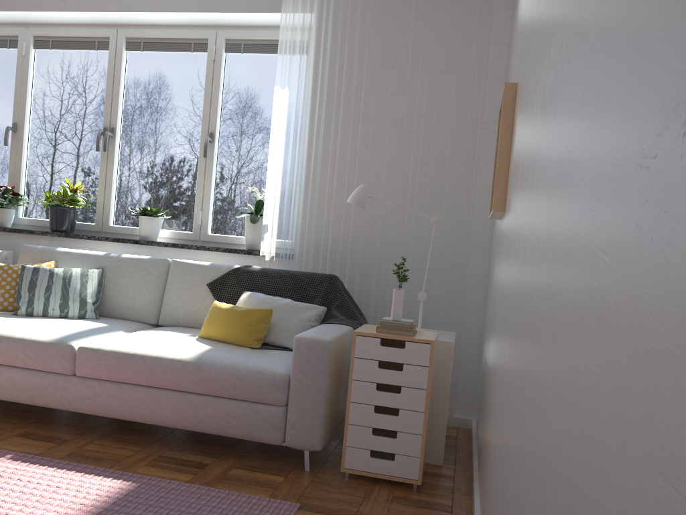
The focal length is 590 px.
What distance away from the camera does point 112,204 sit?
4.27 meters

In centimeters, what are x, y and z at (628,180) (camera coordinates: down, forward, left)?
(-7, 50, -24)

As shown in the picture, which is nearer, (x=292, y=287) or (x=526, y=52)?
(x=526, y=52)

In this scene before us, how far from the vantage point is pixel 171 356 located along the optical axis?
2721 millimetres

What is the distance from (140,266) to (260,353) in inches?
47.1

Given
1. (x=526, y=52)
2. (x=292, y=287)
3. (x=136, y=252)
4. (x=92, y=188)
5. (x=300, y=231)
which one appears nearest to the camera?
(x=526, y=52)

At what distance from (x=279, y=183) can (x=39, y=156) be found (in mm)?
2012

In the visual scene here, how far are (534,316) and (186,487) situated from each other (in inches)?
68.6

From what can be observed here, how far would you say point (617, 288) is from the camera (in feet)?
1.67

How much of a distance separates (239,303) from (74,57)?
2.48m

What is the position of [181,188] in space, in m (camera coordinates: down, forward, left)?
(-0.56, 4.18, 1.13)

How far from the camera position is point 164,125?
4208 mm

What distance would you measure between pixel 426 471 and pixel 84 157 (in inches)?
129

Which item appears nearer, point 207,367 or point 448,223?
point 207,367

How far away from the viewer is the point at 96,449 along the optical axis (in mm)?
2655

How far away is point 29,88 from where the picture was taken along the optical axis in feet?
14.5

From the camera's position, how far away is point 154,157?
13.9 ft

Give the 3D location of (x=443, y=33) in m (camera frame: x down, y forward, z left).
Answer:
(-1.37, 3.49, -0.59)

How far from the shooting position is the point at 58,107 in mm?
4382

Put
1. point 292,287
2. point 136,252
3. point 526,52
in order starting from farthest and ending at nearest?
point 136,252 → point 292,287 → point 526,52

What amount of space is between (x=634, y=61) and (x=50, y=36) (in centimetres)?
478

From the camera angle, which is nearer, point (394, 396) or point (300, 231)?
point (394, 396)

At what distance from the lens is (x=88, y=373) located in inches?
109
